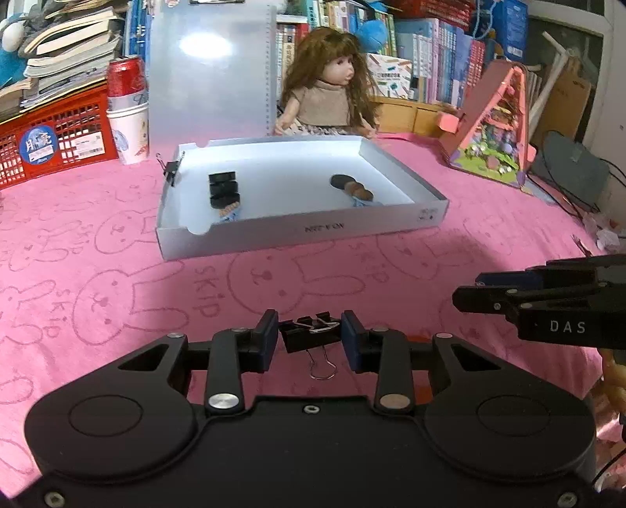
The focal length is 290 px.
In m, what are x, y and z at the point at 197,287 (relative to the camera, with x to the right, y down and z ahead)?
(-0.088, 0.033, 0.214)

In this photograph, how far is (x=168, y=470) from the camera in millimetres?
36

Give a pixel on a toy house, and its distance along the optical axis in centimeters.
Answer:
[497, 133], 44.6 centimeters

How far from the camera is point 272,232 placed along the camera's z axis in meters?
0.248

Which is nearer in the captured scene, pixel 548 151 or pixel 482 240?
pixel 482 240

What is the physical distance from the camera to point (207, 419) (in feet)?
0.175

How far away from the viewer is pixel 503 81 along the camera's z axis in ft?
1.215

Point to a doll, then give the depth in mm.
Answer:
(333, 98), 462 mm

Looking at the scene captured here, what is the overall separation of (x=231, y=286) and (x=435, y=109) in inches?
25.02

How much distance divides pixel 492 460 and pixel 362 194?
1.021 feet

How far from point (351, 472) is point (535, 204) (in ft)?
1.923

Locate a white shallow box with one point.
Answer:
(297, 231)

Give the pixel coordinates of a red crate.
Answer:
(51, 137)

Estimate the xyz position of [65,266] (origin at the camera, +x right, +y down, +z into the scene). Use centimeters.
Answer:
(-23.8, 2.0, 20.8)

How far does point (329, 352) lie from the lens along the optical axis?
18.1cm

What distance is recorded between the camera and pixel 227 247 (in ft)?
0.797

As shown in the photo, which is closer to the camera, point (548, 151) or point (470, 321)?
point (470, 321)

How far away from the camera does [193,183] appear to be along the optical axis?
34.0 centimetres

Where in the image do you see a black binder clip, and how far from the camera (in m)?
[309,338], 0.137 m

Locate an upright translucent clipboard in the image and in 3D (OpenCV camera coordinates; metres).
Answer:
[207, 70], at (-0.172, -0.292, 0.402)

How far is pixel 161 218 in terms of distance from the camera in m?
0.239

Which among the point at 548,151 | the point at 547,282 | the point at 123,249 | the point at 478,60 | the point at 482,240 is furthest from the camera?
the point at 478,60

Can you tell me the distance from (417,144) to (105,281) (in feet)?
2.043
